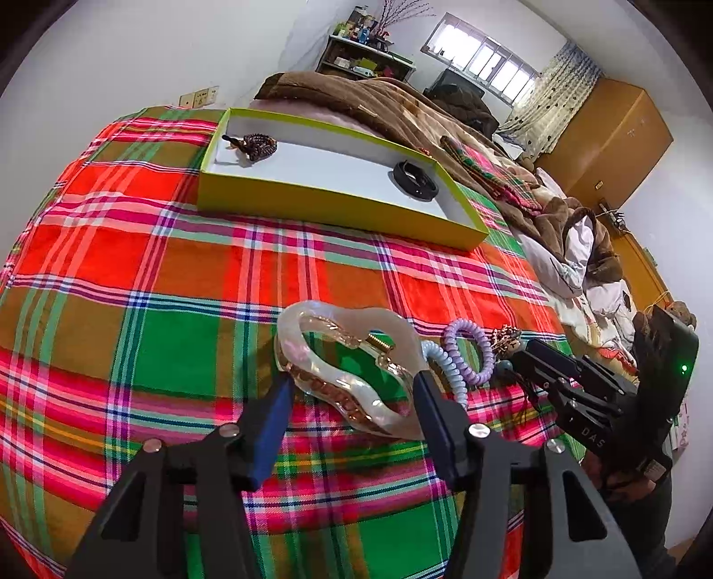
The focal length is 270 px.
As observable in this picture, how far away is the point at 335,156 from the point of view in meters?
0.283

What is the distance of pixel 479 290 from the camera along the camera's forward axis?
0.250 meters

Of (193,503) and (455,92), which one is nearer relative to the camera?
(193,503)

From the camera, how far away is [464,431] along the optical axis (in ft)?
0.253

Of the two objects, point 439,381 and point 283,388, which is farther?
point 439,381

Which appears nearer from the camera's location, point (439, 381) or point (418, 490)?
point (418, 490)

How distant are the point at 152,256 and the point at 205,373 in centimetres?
8.0

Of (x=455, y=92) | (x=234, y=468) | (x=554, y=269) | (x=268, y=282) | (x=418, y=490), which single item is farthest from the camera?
(x=455, y=92)

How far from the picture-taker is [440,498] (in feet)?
0.402

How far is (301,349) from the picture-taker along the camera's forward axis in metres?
0.116

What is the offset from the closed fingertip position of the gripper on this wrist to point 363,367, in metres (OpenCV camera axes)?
(0.006, -0.001, 0.023)

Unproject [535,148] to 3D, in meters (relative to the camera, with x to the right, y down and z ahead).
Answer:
(1.745, -1.513, 1.867)

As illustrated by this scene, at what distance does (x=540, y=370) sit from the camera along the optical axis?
0.175 m

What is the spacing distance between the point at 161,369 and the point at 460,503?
0.180 m

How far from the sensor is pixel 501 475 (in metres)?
0.054

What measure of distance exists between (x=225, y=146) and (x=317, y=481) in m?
0.287

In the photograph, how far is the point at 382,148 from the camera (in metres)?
0.303

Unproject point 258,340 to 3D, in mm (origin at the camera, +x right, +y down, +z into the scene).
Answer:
(-49, 18, 136)

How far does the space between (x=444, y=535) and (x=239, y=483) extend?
0.416 ft

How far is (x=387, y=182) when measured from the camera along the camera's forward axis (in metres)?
0.291

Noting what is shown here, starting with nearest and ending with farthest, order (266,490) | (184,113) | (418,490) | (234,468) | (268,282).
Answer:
1. (234,468)
2. (266,490)
3. (418,490)
4. (268,282)
5. (184,113)

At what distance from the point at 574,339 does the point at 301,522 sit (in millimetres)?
898

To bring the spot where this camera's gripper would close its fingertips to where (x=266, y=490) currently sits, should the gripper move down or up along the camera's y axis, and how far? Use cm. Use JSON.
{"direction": "down", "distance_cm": 4.6}

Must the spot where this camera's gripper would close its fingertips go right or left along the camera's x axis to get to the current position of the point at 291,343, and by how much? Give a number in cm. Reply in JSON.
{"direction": "left", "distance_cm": 2.6}

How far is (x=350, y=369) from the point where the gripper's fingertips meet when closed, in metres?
0.019

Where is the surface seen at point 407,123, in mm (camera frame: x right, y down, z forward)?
(138, -464, 572)

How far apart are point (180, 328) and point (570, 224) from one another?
114.3 centimetres
